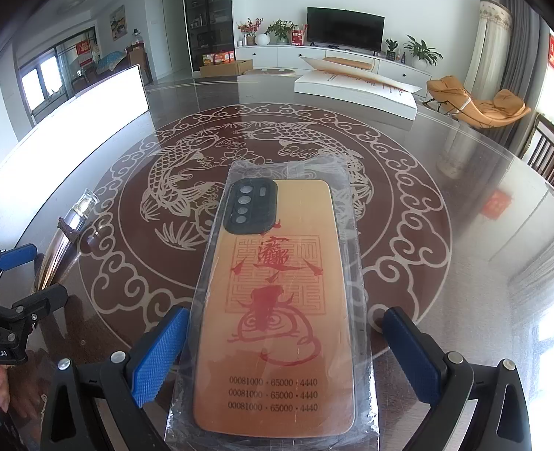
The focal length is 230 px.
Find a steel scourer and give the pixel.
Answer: I can't tell, because I don't see any steel scourer.
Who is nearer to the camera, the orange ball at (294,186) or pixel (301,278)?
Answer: There isn't an orange ball in this view.
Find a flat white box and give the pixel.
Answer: (355,91)
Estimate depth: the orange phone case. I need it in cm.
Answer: Estimated at 9.0 centimetres.
